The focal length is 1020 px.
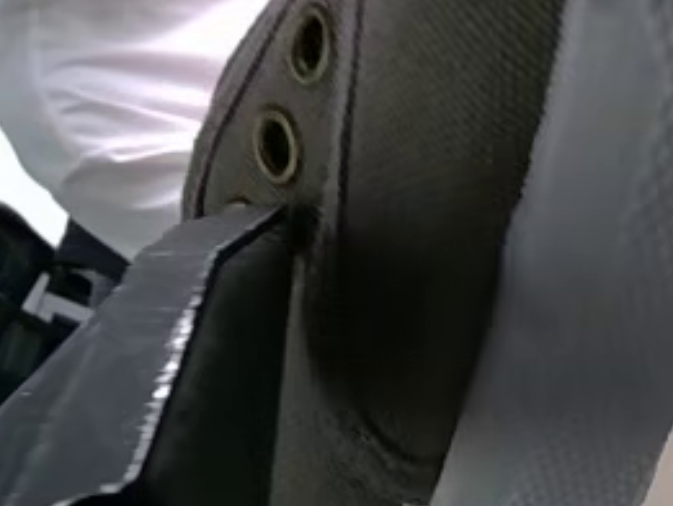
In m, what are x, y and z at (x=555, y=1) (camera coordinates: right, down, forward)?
(0.018, -0.021, 0.082)

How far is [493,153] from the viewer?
0.088m

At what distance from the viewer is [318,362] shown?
0.108 meters

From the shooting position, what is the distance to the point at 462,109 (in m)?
0.089

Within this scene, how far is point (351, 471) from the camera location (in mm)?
113

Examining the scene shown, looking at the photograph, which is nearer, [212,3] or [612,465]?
[612,465]

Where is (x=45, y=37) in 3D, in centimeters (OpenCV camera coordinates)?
(-25.1, -18.9, 92.8)

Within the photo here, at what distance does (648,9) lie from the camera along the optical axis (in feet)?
0.229

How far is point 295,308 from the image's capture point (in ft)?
0.353

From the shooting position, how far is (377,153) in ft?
0.315

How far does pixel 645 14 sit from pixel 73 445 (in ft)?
0.155

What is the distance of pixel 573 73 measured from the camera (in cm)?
7.8

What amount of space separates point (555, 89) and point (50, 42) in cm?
90.3

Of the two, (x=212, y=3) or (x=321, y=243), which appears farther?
(x=212, y=3)

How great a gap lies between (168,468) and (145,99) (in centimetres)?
87.9

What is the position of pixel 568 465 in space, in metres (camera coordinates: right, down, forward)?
(0.023, 0.021, 0.098)

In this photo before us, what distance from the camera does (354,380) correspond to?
0.106m

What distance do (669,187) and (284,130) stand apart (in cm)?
4.7

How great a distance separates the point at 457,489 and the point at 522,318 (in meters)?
0.021
